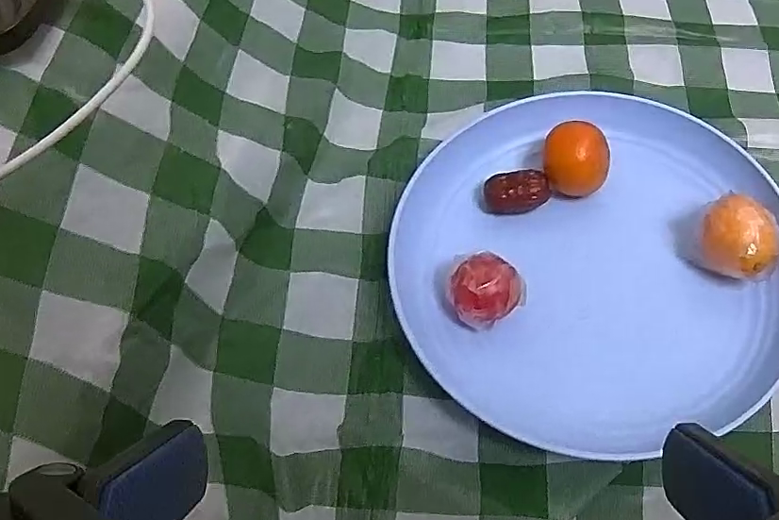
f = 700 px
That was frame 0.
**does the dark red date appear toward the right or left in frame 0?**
Right.

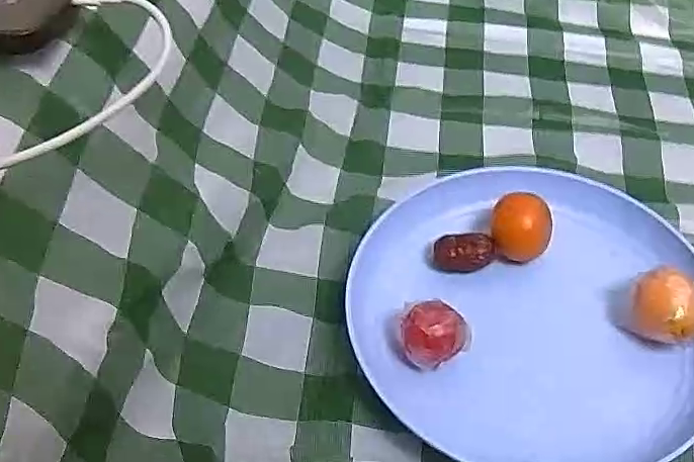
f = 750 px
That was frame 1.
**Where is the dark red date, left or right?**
Right.

